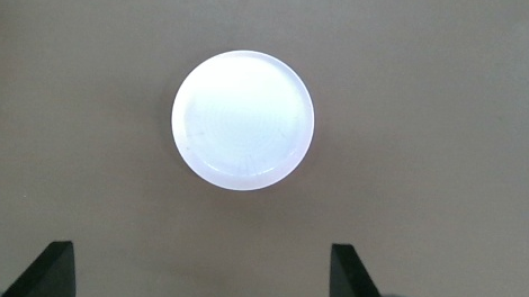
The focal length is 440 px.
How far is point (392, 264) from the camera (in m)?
0.60
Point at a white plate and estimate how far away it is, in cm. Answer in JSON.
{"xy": [241, 122], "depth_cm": 57.7}
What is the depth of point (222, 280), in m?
0.61
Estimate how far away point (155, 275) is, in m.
0.61
